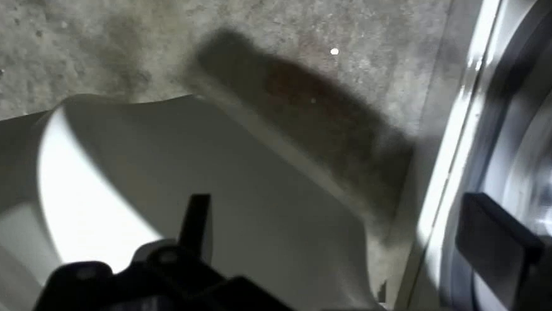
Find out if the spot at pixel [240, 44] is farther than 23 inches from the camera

Yes

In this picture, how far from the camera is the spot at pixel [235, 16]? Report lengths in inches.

About 42.3 inches

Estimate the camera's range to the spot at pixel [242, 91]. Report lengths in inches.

About 44.1 inches

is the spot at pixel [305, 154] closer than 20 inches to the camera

No

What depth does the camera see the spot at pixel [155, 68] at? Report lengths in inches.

About 45.8 inches

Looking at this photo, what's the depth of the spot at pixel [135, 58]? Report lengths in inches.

About 46.1 inches

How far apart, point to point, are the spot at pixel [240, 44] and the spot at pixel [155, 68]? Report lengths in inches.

About 9.3 inches

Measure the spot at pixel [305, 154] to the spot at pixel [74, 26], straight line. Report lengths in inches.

About 27.4 inches

